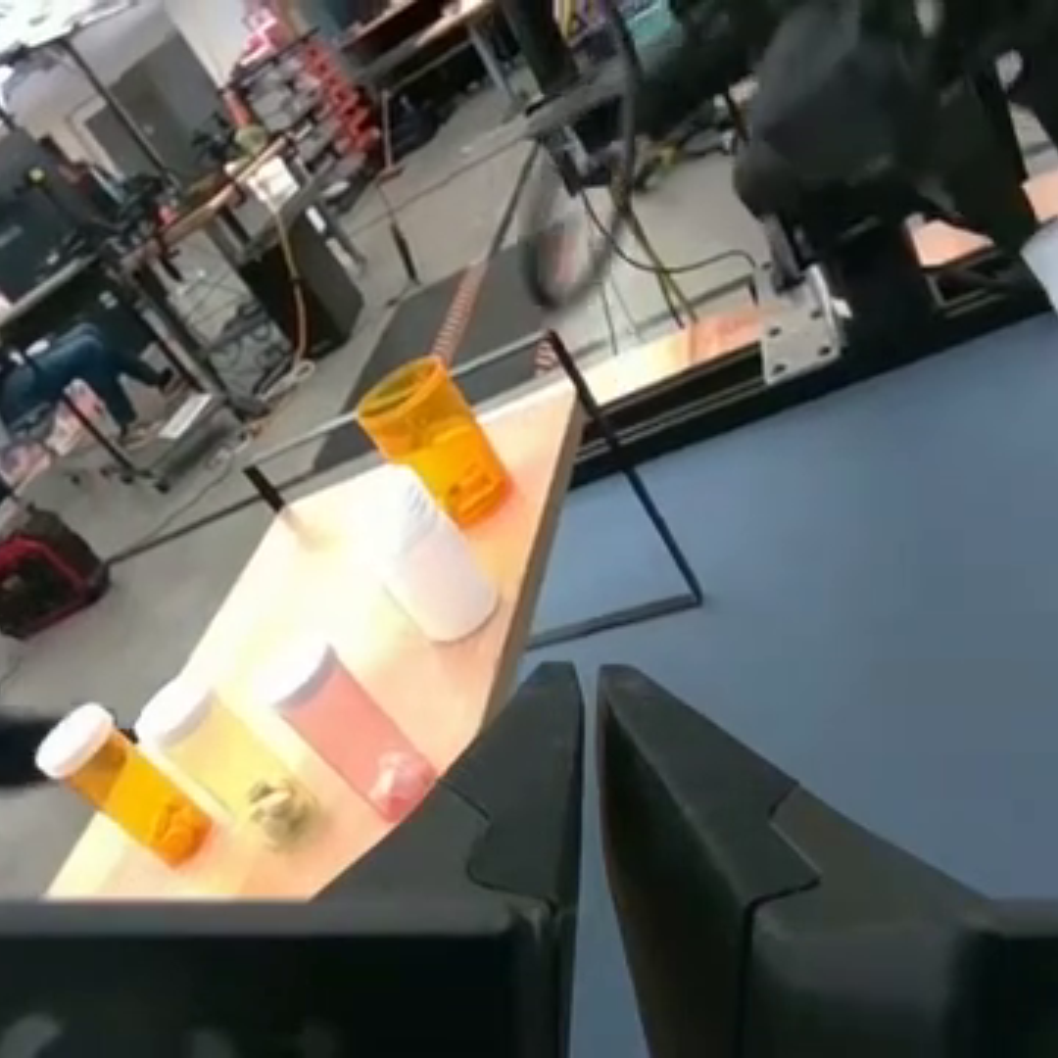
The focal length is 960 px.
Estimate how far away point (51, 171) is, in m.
3.537
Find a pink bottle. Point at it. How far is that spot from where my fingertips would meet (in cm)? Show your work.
Where the fingertips would meet: pixel (590, 704), depth ≈ 11.0 cm
Pink bottle: pixel (312, 692), depth ≈ 26.9 cm
Forward = object depth - fingertip depth = 26.9 - 11.0 = 15.9 cm
Right of the fingertips ≈ -6.4 cm
Down from the fingertips ≈ 2.5 cm
Distance = √(forward² + right² + down²) = √(15.9² + (-6.4)² + 2.5²) = 17.3 cm
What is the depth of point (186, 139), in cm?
394.3
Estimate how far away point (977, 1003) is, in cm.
3.7
